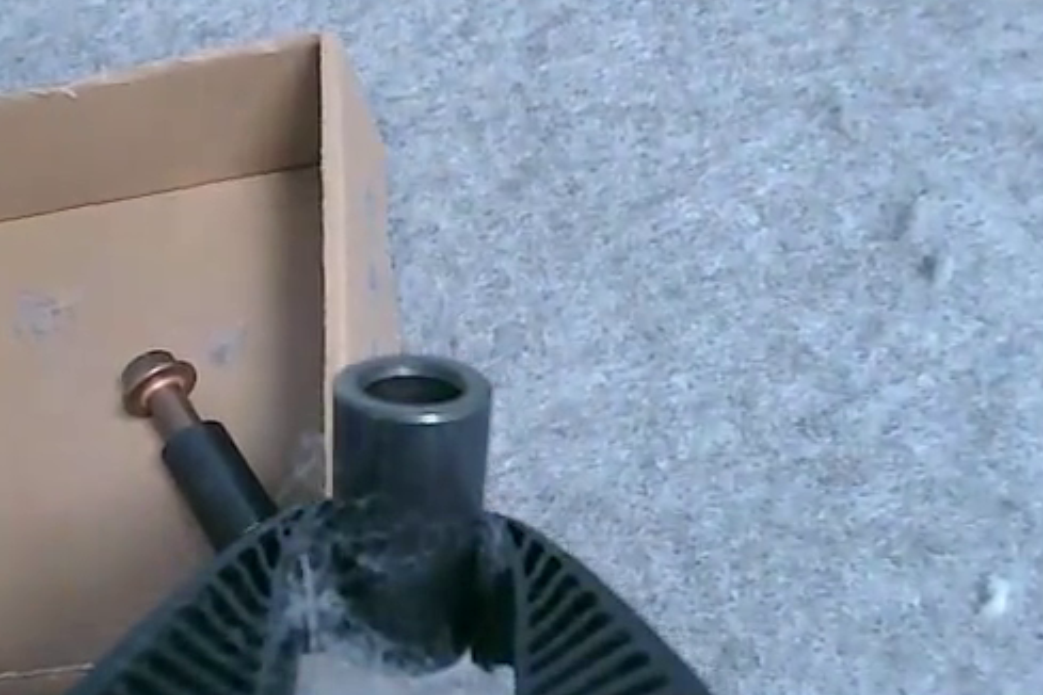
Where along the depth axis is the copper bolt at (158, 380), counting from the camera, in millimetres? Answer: 258 mm from the camera.
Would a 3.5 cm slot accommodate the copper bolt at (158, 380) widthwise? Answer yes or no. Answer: yes
